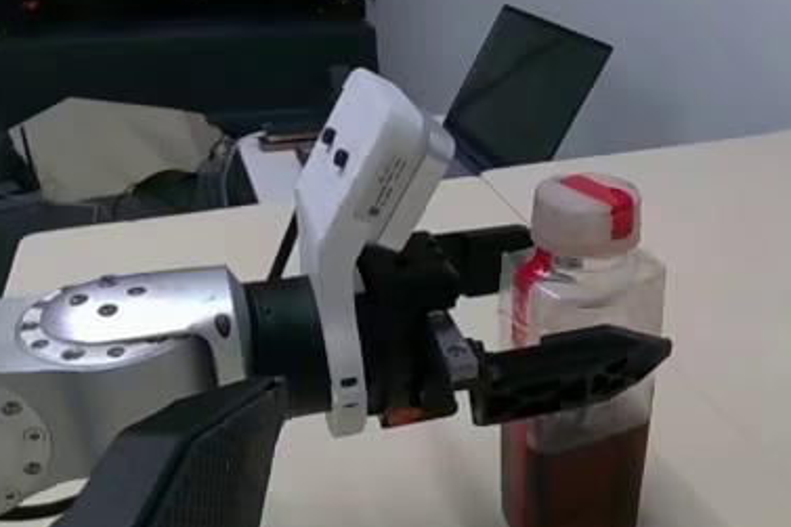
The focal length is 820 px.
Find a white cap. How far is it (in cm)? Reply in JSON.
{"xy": [588, 213], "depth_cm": 25.9}
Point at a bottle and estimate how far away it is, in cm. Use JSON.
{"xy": [569, 460], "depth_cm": 30.5}
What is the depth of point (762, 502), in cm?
36.6
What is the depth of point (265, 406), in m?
0.094
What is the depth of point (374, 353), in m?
0.255
